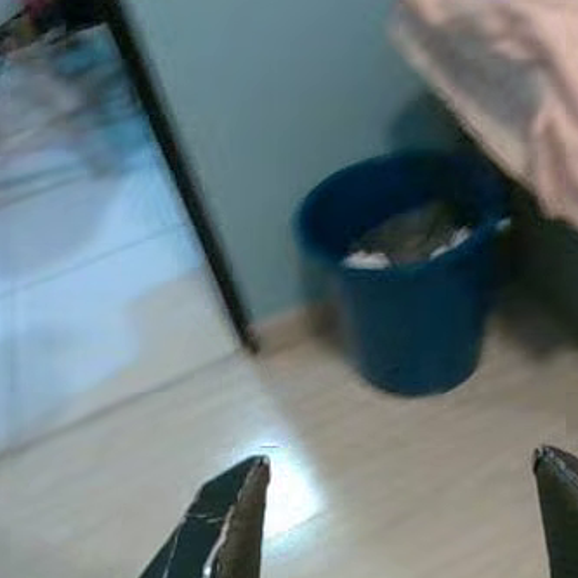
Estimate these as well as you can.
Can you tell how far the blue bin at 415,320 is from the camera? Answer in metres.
0.97

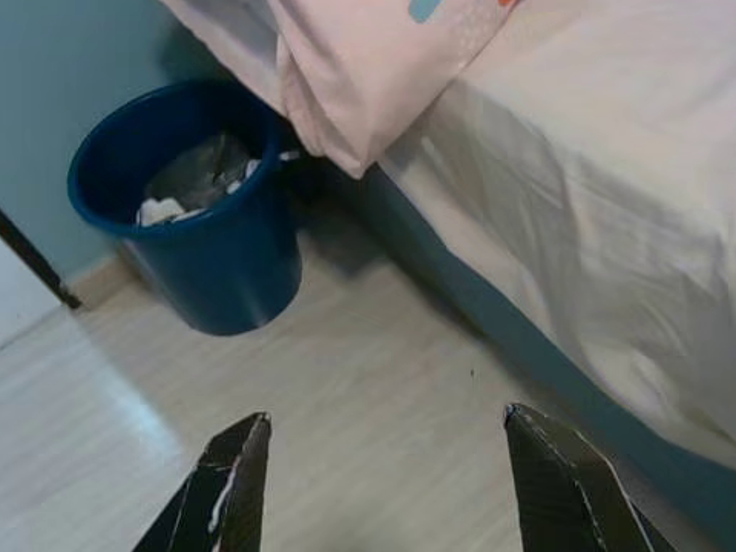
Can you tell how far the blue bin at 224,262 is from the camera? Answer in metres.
0.85

